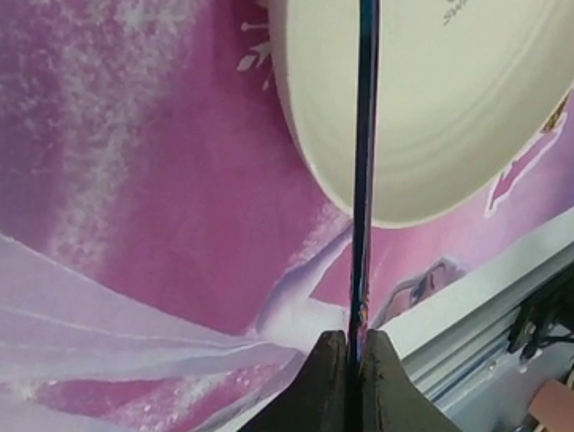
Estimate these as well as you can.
Depth to the point at [46, 104], please. I'd say 14.6 centimetres.
Depth to the point at [333, 18], please. I'd say 18.5 centimetres.
Depth to the point at [198, 378], please. I'd say 24.7 centimetres.
Depth to the point at [555, 207], please. I'd say 44.5 centimetres.
